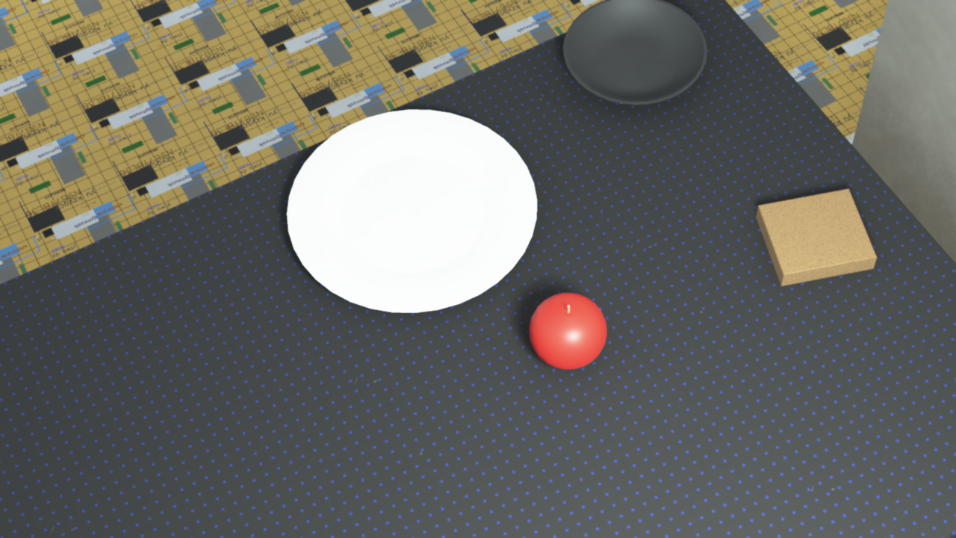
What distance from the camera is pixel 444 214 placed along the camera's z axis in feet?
5.69

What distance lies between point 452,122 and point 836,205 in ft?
1.33

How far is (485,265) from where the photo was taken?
1.69 m

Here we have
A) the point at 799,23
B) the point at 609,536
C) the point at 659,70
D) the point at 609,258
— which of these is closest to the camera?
the point at 609,536

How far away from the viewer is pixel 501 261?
1.69m

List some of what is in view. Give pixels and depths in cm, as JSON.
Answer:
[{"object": "plate", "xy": [411, 211], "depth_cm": 173.8}, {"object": "bowl", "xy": [635, 51], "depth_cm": 184.9}]

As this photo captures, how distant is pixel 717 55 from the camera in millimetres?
1847

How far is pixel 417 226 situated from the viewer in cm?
172.7

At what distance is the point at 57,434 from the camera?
1.61 metres

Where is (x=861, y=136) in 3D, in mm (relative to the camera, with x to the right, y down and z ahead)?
(544, -188, 2410)

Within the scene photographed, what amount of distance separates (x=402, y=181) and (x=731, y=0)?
137.9cm

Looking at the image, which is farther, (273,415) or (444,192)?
(444,192)

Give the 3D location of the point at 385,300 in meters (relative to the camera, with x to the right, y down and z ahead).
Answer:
(-0.091, 0.031, 1.667)

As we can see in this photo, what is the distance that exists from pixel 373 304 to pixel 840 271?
18.22 inches

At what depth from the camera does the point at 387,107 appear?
2.86 m

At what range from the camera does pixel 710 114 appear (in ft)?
5.91

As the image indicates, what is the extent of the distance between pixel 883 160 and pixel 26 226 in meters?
1.35

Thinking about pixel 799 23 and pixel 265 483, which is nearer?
pixel 265 483
